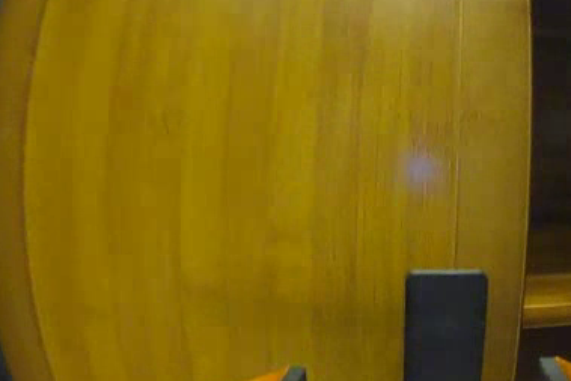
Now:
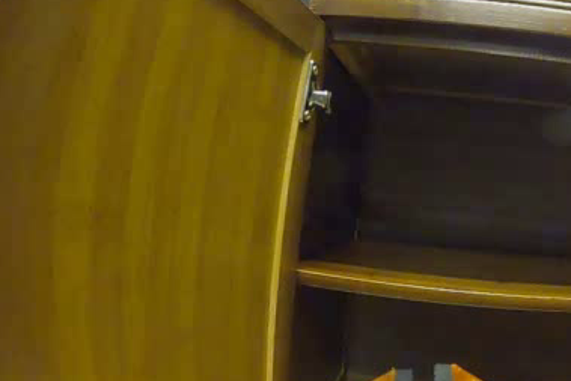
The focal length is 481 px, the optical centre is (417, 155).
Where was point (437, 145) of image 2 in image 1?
hidden
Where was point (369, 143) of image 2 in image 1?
hidden
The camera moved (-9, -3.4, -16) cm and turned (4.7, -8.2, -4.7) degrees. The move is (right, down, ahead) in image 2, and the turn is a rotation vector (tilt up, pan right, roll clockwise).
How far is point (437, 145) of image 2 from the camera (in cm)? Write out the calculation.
Same point in image 1: hidden, so can't triangulate
Depth by eye ≈ 70.6 cm
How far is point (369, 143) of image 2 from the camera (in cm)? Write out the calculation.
Same point in image 1: hidden, so can't triangulate
Depth by eye ≈ 70.9 cm
